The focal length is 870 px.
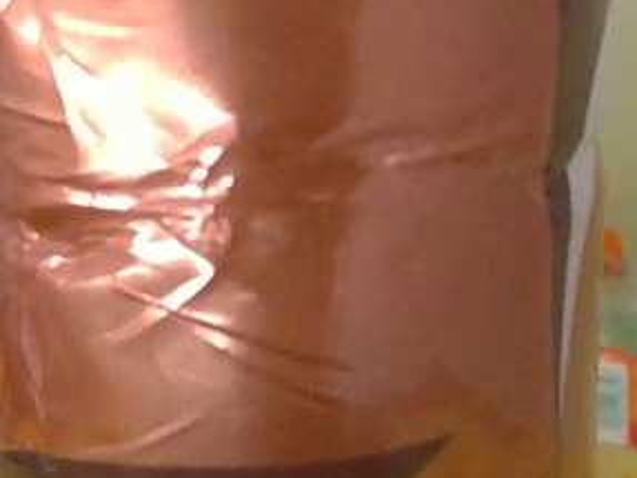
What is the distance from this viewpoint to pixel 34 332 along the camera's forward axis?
5.8 cm

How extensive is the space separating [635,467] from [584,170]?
0.04 meters

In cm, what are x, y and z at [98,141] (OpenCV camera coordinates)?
(-1.4, -0.6, 5.6)

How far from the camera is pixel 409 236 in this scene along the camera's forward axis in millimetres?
57

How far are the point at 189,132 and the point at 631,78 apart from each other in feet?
1.08

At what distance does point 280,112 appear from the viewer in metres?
0.05

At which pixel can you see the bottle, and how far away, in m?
(263, 194), 0.055 m

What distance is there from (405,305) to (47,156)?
0.084 feet

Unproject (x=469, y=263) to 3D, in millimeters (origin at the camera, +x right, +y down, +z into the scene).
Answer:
(10, 2, 58)

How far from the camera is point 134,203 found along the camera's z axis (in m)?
0.06

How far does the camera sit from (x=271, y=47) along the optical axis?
5.4 cm

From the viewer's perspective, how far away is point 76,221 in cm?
5.7

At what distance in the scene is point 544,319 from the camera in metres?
0.06

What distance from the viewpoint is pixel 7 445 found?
6.1cm
